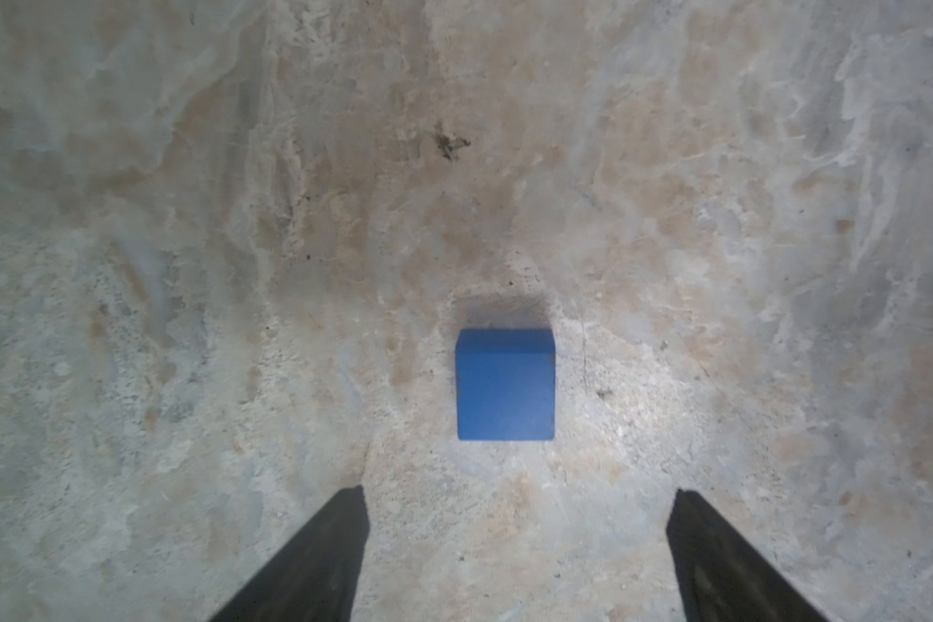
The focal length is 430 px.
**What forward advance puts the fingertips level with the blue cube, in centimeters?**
roughly 4 cm

